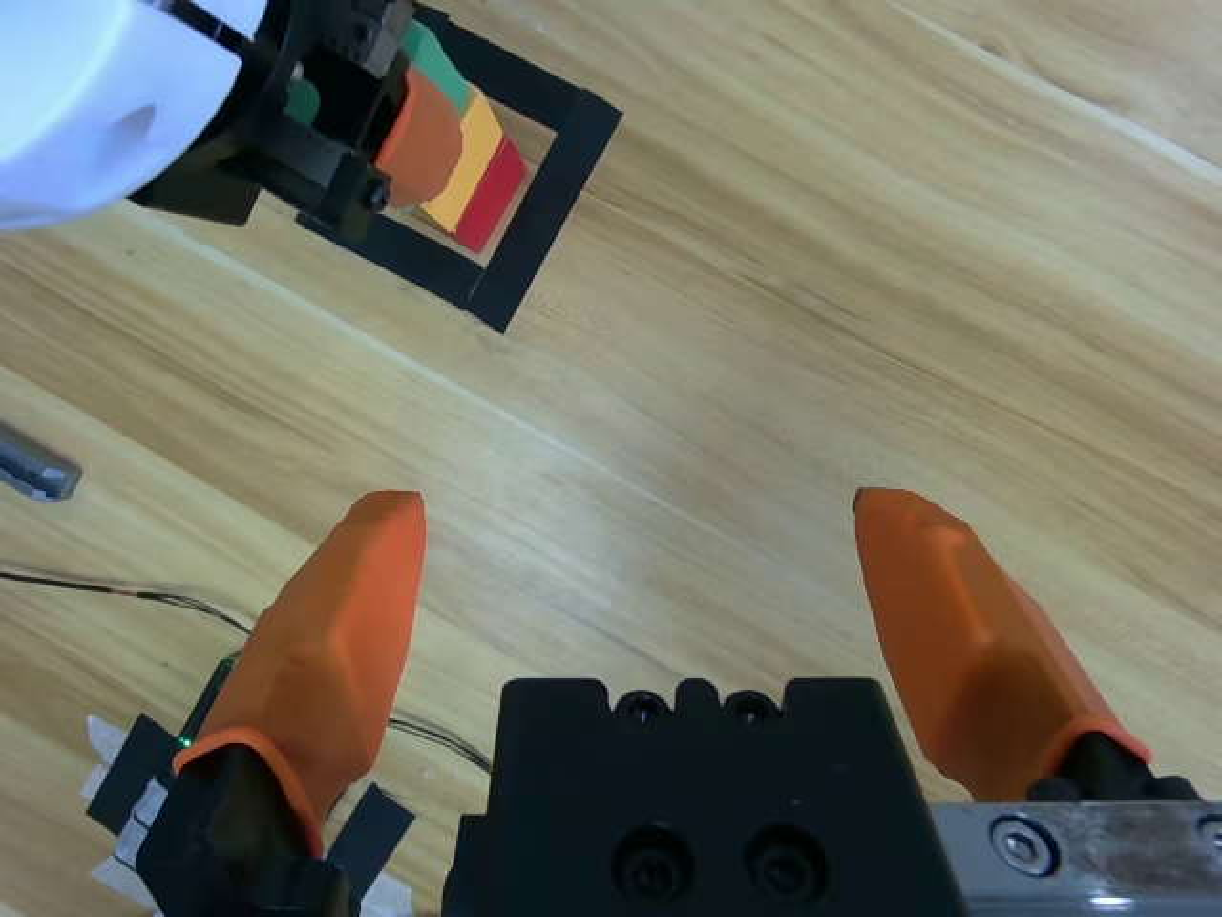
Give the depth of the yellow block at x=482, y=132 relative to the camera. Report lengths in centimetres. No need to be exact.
25 centimetres or so.
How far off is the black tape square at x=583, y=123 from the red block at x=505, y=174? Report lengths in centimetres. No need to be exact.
That's roughly 5 centimetres.
